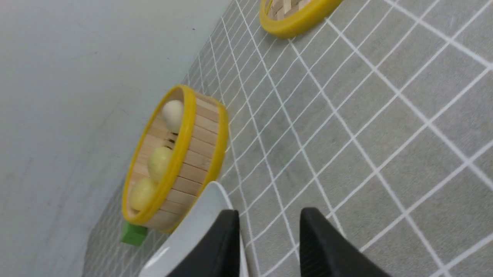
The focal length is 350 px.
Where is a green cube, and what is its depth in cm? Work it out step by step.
Location: (134, 232)
Opposite edges: (121, 231), (145, 237)
Size in pixels = √((145 - 121)² + (237 - 231)²) = 25 px
Actual size ≈ 4.2 cm
Distance = focal length × actual size / size in pixels = 350 × 4.2 / 25 = 58.8 cm
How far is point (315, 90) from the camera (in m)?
0.349
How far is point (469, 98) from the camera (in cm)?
21.2
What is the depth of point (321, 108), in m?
0.329
